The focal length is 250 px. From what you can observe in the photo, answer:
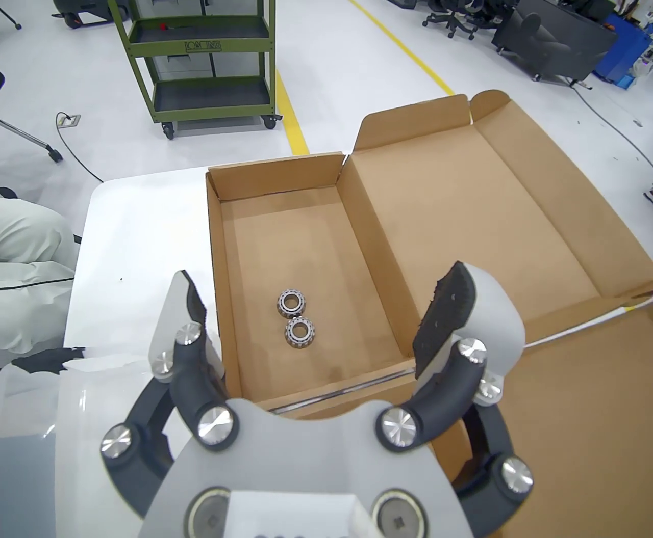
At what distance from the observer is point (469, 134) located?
0.362 metres

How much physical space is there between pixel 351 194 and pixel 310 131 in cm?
125.8

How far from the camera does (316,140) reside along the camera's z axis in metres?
1.411

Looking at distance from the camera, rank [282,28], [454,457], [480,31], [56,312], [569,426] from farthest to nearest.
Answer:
[480,31], [282,28], [56,312], [454,457], [569,426]

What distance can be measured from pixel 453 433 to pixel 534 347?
4.36 inches

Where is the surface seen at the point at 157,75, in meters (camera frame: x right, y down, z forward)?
(-0.875, -1.002, 1.265)

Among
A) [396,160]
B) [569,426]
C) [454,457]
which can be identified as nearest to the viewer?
[569,426]

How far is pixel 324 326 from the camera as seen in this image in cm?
31.6

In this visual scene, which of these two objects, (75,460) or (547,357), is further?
(75,460)

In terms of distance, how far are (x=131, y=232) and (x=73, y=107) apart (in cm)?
173.7

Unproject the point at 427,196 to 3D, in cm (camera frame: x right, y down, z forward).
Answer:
(14.7, -8.4, 32.4)

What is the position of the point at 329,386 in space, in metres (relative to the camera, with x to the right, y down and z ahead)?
(0.010, 0.120, 0.225)

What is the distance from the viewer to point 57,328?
50.6 cm

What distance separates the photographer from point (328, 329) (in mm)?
314

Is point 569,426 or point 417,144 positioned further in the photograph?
point 417,144

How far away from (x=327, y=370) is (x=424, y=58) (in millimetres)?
2814

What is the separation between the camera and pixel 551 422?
0.597ft

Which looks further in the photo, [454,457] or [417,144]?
[417,144]

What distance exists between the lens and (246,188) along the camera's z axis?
383mm

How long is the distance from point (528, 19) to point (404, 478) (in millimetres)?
3531

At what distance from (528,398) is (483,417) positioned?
0.189 m

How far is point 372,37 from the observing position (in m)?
2.183

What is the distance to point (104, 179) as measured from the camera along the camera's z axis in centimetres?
111.0
